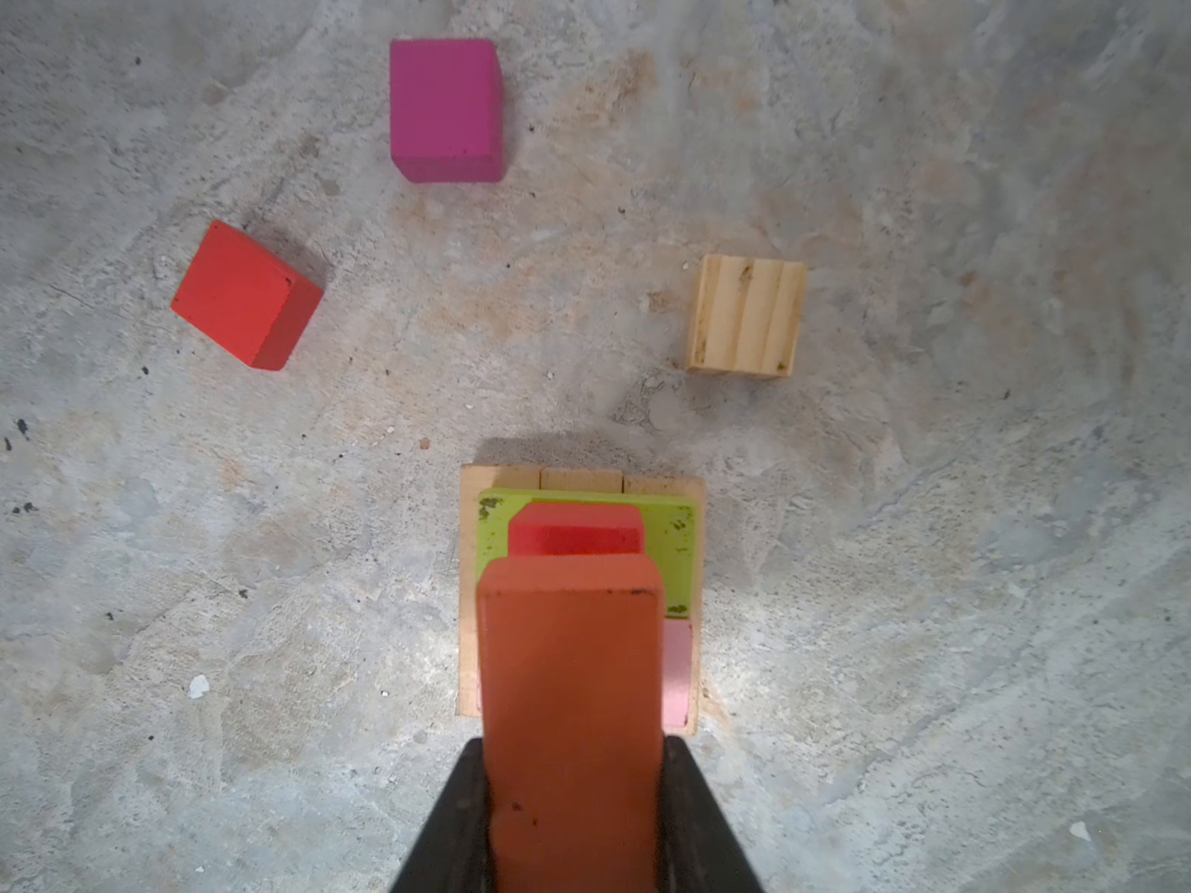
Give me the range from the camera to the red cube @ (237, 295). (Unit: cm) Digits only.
15.1
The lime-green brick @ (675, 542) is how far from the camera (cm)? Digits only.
13.6
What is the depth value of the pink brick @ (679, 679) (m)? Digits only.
0.138
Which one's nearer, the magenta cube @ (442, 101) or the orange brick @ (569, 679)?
orange brick
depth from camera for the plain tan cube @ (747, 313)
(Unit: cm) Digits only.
14.4
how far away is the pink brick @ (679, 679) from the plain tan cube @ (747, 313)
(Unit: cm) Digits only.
9.9
